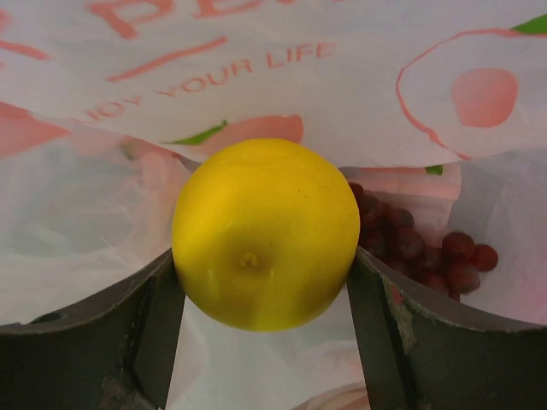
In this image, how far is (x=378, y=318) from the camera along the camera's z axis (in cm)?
10.4

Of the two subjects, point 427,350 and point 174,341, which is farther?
point 174,341

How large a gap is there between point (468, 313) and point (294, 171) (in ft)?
0.226

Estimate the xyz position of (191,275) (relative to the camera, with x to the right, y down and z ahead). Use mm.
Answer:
(-29, 25, 118)

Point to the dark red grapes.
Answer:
(419, 248)

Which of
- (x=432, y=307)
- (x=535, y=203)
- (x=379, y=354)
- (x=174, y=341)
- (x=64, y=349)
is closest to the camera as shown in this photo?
(x=64, y=349)

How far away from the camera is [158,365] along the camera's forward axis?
0.105 m

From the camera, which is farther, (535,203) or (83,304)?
(535,203)

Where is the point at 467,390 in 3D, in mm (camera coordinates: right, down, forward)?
(36, 34, 61)

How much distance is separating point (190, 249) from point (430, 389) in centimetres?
8.1

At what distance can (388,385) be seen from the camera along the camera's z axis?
0.314ft

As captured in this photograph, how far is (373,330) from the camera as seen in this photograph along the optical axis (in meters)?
0.109

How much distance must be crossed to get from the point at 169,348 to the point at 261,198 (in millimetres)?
62

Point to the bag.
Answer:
(256, 77)

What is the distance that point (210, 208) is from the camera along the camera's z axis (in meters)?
0.116

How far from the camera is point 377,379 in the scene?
0.346ft

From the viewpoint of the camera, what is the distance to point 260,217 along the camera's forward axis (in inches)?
4.43

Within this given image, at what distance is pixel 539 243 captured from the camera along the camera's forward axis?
0.238 m

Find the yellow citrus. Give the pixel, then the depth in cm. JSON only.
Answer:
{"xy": [265, 235], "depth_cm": 11.3}

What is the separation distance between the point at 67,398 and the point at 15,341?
23 mm
